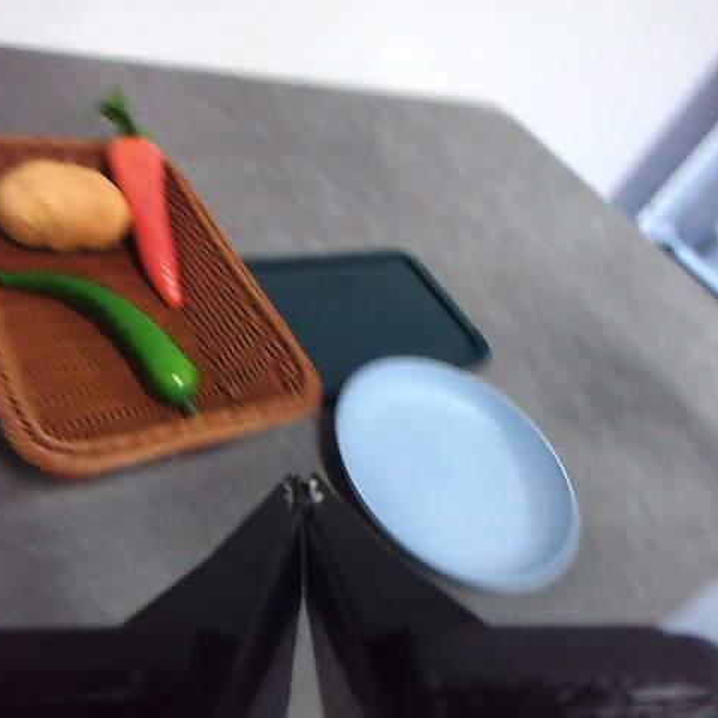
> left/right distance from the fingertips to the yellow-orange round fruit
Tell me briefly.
Should be 16.7 centimeters to the left.
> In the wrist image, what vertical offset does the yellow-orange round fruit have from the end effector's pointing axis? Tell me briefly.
Roughly 0.8 centimeters up.
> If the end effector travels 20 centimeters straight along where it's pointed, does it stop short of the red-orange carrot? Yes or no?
yes
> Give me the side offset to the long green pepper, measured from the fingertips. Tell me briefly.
12.6 centimeters to the left, roughly.
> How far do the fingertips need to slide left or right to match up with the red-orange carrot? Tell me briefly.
11.4 centimeters to the left or so.
